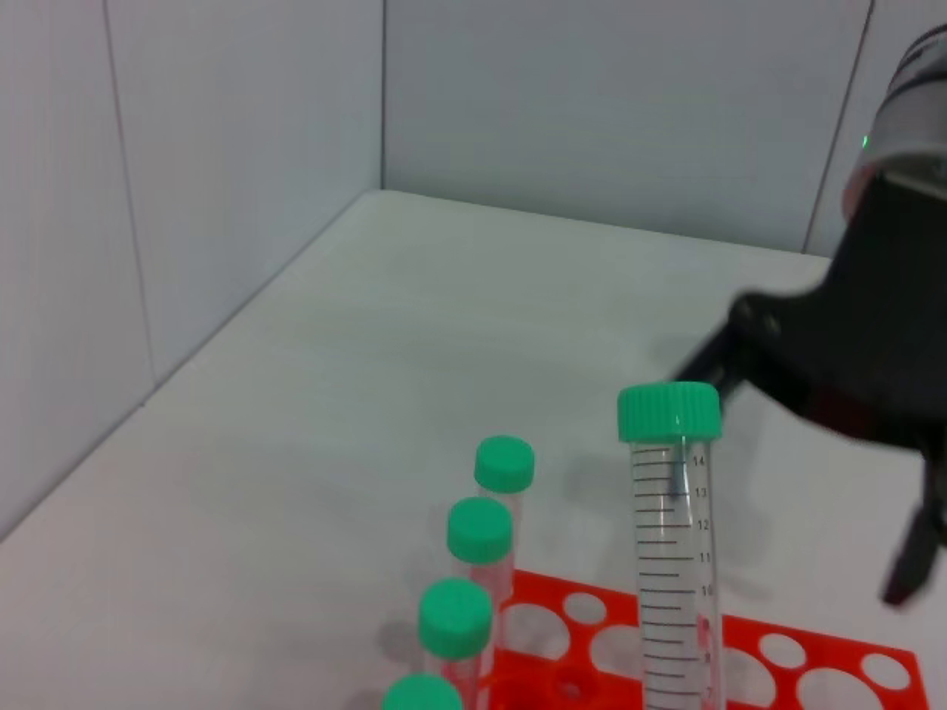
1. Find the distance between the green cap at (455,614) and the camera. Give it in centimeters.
24.5 cm.
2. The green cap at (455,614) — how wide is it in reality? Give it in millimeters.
19 mm.
